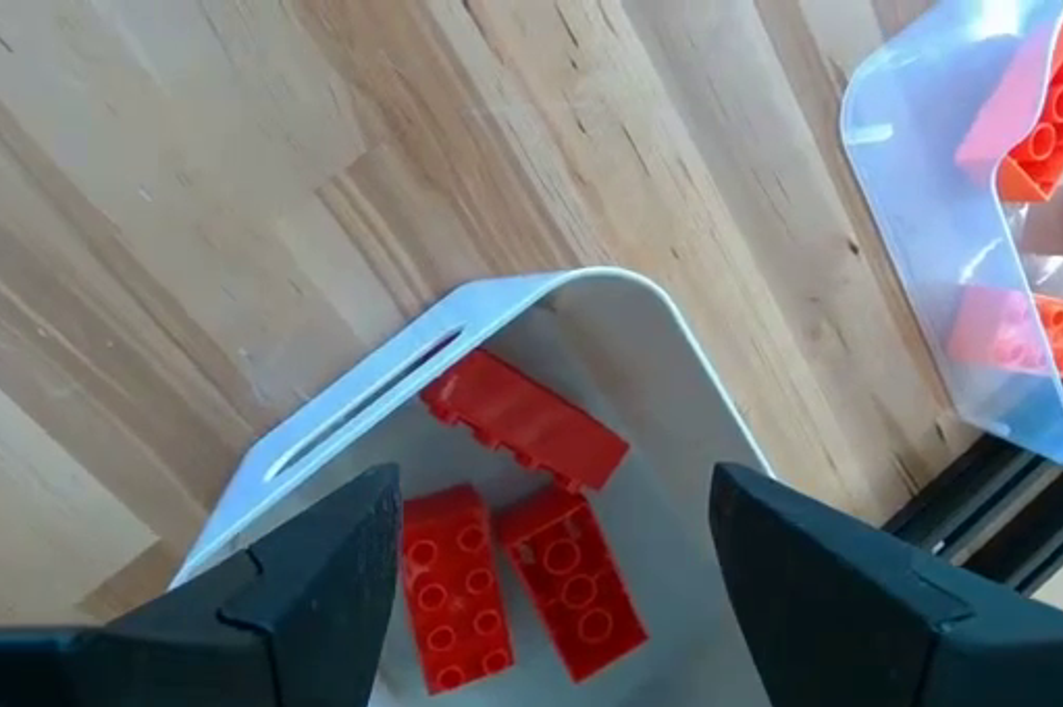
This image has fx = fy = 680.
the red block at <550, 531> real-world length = 67 millimeters
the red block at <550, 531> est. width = 31 millimeters
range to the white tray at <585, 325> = 227 millimeters
